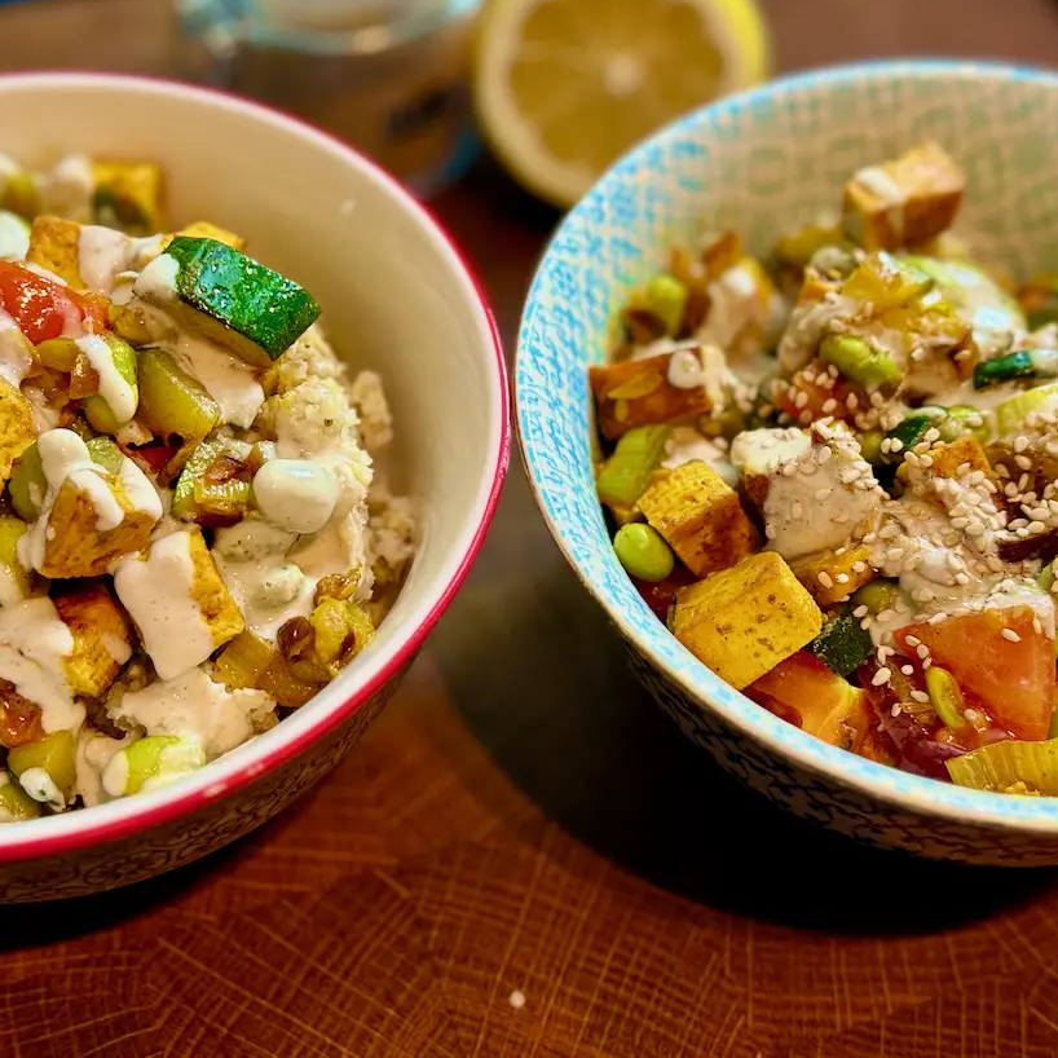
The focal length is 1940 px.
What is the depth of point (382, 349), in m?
0.331
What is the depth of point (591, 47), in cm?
41.0
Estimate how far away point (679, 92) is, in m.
0.413
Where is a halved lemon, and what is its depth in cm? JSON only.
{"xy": [607, 45], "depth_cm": 41.1}
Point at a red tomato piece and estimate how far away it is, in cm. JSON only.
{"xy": [995, 662], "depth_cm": 28.8}
